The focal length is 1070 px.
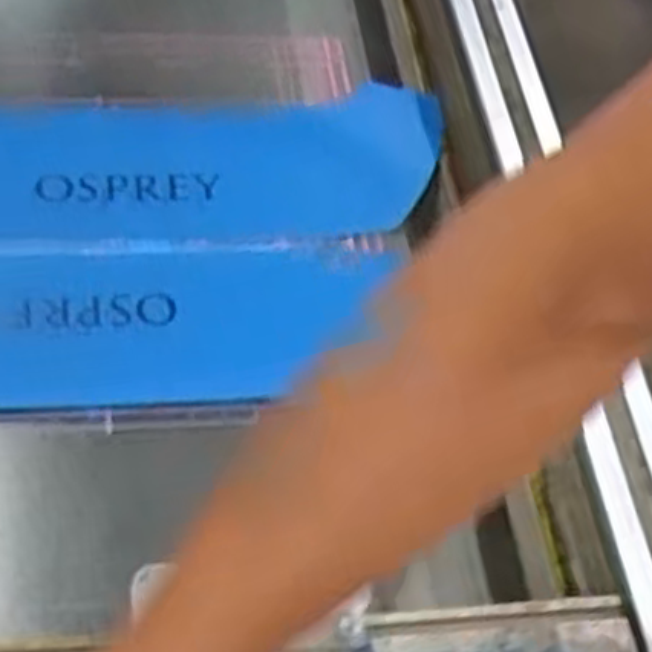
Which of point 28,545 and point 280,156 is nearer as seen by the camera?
point 28,545

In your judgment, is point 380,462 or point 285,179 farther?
point 285,179

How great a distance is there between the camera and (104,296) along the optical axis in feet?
2.21

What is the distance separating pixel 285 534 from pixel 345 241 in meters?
0.41

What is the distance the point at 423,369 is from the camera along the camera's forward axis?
0.33 m

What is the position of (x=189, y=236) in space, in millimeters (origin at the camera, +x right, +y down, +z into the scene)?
(-91, -59, 718)

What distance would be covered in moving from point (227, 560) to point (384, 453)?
6.1cm

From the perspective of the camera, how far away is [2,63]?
777 mm

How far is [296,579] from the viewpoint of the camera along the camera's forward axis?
341mm

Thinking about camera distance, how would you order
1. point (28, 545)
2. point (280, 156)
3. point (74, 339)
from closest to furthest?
point (28, 545), point (74, 339), point (280, 156)

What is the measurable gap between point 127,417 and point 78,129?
8.38 inches

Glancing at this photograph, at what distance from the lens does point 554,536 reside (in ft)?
2.02

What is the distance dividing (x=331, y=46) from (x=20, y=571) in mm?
500

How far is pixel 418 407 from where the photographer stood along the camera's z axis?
335mm

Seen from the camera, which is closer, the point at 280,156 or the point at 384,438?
the point at 384,438

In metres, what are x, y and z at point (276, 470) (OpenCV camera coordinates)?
(-0.016, 0.046, 0.334)

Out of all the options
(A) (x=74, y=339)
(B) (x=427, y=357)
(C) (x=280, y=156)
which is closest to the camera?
(B) (x=427, y=357)

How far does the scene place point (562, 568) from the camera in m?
0.62

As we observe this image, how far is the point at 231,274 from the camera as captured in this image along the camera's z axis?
0.70 m

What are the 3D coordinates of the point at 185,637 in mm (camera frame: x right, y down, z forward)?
(-45, 101, 338)

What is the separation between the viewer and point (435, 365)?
1.090ft

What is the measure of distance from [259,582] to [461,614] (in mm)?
248

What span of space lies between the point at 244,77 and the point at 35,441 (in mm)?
375
